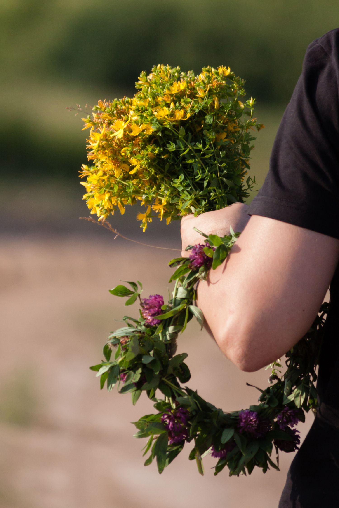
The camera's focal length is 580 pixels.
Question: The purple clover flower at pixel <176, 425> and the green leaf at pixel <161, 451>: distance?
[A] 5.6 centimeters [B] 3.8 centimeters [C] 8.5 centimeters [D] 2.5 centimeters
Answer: D

